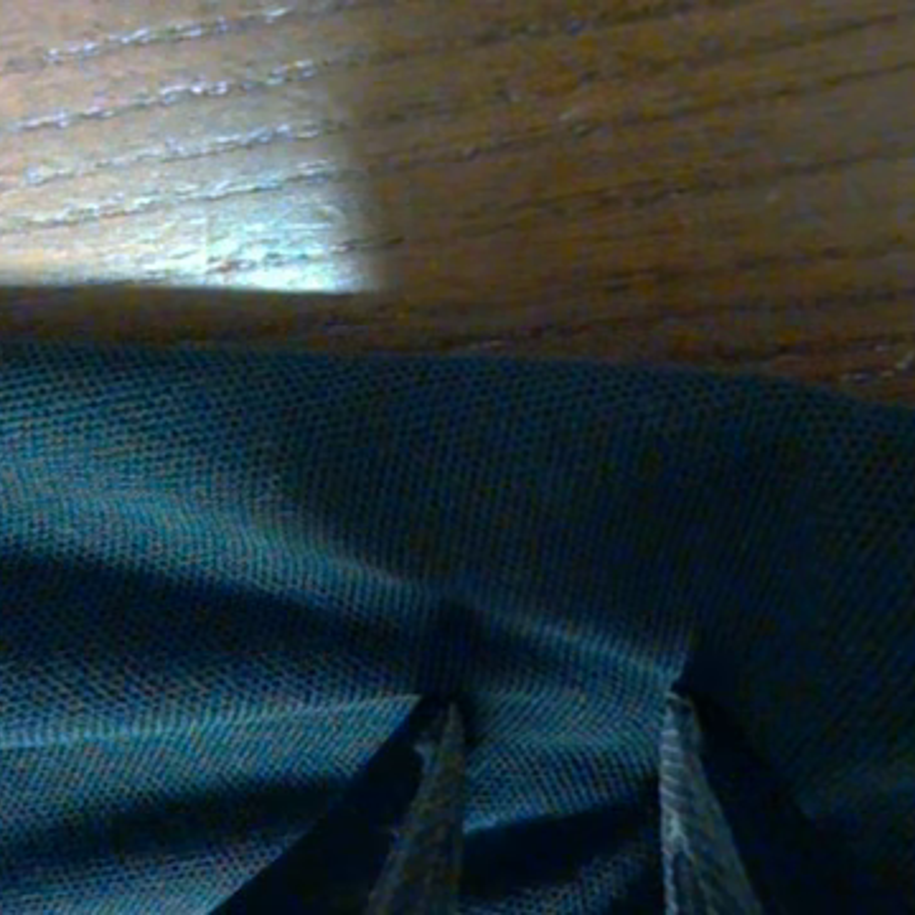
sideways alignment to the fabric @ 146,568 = 0.04 m to the left
